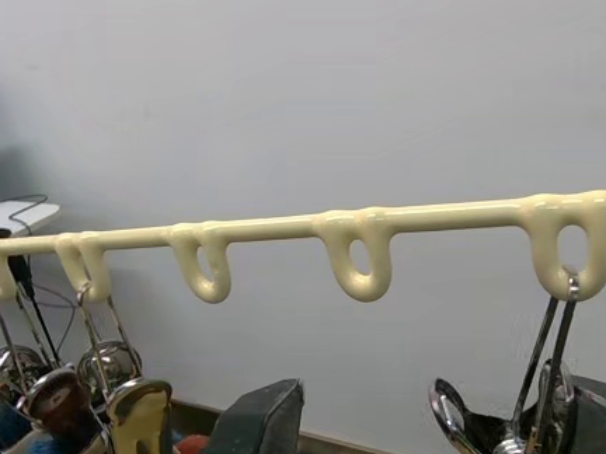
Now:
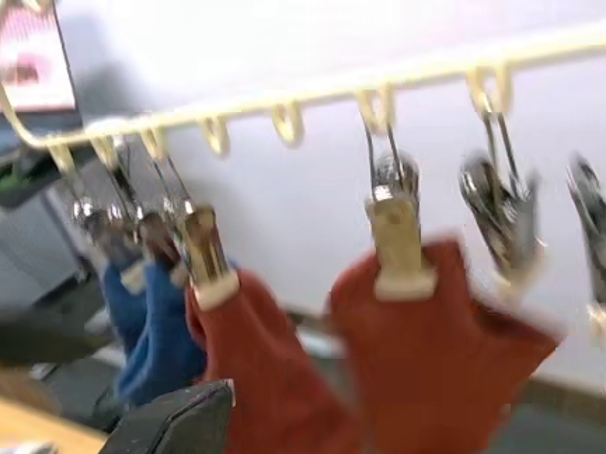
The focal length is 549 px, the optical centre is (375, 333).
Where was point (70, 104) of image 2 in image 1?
out of view
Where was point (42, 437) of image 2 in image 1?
out of view
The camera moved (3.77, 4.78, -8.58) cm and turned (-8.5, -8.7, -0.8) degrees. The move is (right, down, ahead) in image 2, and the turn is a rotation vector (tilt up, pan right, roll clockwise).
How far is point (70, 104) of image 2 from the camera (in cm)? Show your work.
Same point in image 1: out of view, so can't triangulate
Depth by eye ≈ 113.6 cm
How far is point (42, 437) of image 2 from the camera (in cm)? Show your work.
Same point in image 1: out of view, so can't triangulate
Depth by eye ≈ 43.5 cm
